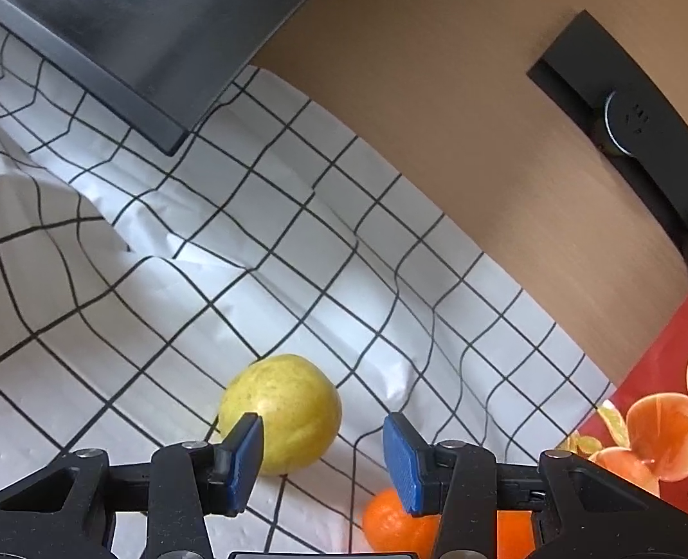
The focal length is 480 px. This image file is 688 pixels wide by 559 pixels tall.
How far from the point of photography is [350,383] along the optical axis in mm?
315

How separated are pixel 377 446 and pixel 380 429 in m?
0.014

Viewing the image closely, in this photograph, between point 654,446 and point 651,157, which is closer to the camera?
point 654,446

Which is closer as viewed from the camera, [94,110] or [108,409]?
[108,409]

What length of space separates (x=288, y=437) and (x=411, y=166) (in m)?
0.252

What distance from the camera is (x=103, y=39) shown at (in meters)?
0.224

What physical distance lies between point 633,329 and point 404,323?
0.792 ft

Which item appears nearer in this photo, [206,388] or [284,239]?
[206,388]

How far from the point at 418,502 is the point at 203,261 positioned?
0.237 metres

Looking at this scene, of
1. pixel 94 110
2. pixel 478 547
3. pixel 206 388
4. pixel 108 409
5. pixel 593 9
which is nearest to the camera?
pixel 478 547

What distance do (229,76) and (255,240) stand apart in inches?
5.23

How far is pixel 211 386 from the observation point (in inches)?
10.38

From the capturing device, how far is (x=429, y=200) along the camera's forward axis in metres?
0.386

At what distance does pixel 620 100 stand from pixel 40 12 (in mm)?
427

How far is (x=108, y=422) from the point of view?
184 millimetres

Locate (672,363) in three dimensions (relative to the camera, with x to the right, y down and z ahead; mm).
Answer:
(276, 66, 330)

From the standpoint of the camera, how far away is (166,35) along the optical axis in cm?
22.6

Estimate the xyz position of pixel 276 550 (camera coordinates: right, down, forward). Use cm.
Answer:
(-3.0, 12.2, 19.1)

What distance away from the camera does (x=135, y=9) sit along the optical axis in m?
0.223

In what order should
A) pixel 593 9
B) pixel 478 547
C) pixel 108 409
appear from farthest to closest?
pixel 593 9, pixel 108 409, pixel 478 547

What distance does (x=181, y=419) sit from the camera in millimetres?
223

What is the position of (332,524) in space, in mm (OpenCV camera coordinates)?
(-5, 131, 235)

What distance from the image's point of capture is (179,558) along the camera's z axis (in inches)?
2.28
